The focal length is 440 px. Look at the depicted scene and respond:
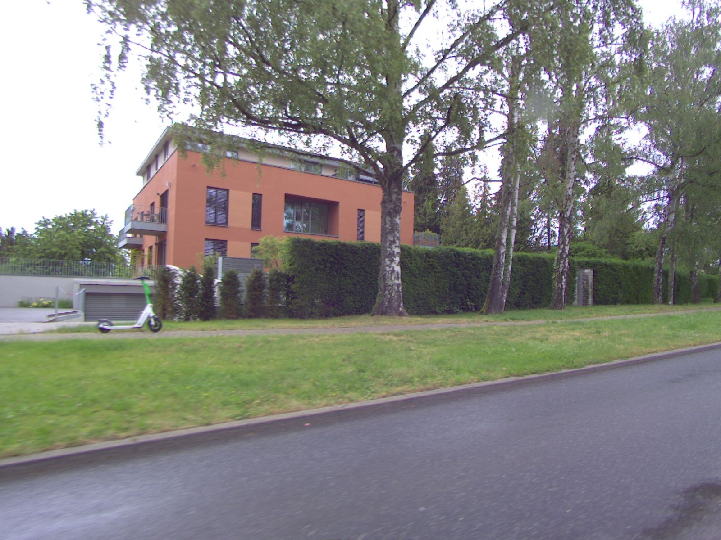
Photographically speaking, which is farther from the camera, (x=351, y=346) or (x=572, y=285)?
(x=572, y=285)

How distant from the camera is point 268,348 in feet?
23.7

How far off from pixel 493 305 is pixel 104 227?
43163 mm

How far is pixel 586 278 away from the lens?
85.4ft

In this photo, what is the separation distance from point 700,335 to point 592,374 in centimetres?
576

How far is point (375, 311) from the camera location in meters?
13.9

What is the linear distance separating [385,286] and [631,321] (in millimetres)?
6889

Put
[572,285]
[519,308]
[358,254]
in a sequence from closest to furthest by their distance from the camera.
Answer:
[358,254], [519,308], [572,285]

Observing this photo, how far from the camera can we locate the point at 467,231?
3943cm

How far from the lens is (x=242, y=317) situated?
12979mm

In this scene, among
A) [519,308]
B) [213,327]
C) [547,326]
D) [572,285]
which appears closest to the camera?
[213,327]

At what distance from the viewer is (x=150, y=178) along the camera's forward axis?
3087 centimetres

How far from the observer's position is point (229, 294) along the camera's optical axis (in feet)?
45.1

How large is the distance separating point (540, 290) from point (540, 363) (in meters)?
16.7

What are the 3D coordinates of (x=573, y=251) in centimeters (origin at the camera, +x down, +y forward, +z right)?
(-117, 2956, 1380)

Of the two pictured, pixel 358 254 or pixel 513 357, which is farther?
pixel 358 254

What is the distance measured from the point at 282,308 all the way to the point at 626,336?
390 inches

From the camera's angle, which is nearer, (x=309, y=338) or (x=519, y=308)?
(x=309, y=338)

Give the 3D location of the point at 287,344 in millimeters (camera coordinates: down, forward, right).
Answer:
(1221, 7506, -1260)

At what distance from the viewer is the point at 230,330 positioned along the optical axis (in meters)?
9.33

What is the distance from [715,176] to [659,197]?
4152mm

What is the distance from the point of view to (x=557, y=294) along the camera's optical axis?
66.1 feet

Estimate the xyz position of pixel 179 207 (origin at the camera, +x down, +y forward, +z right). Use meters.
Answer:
(-3.41, 24.84, -10.35)
